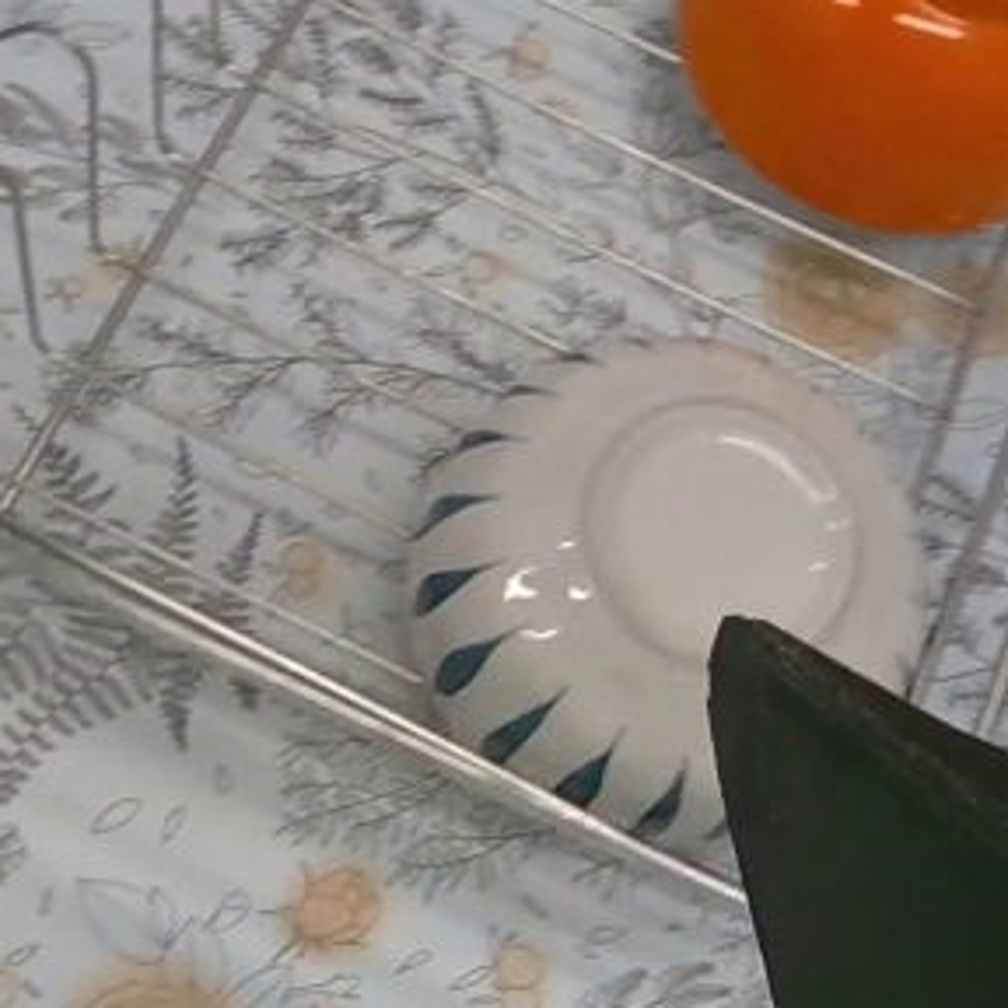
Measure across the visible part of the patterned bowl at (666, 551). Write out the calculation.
Real size ~ 10.0 cm
Opposite edges: (487, 754), (834, 408)
Size in the image = sqrt((834 - 487)**2 + (754 - 408)**2) = 490 px
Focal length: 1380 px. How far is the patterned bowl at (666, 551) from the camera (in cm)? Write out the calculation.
Depth = focal length * real size / size in the image = 1380 * 10.0 / 490 = 28.2 cm
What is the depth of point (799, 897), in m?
0.120
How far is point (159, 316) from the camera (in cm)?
36.1
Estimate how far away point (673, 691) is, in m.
0.258
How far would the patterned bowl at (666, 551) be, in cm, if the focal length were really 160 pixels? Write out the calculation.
Depth = focal length * real size / size in the image = 160 * 10.0 / 490 = 3.3 cm
